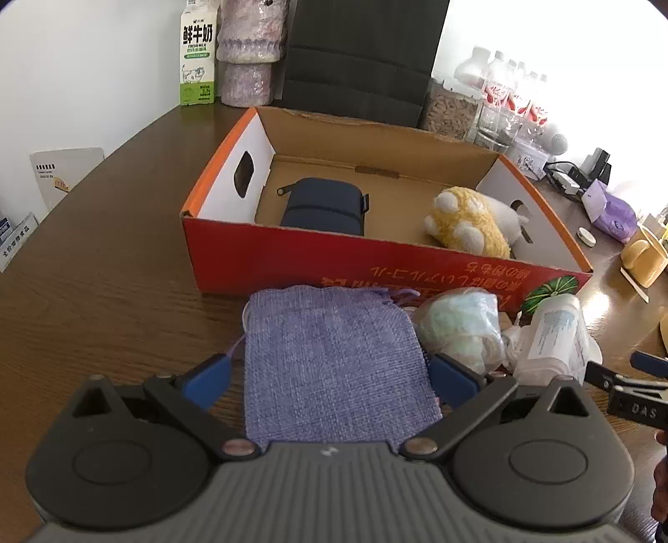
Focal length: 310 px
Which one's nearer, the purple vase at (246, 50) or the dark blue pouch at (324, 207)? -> The dark blue pouch
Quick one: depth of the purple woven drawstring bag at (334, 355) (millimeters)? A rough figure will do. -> Approximately 165 millimetres
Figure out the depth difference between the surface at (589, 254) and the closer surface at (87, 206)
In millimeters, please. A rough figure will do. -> Approximately 101 millimetres
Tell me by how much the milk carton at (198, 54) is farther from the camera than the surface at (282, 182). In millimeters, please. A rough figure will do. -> Approximately 112 millimetres
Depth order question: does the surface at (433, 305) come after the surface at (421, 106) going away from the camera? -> No
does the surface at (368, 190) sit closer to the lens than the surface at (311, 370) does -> No
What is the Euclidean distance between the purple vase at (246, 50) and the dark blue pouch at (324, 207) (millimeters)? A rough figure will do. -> Approximately 404 millimetres
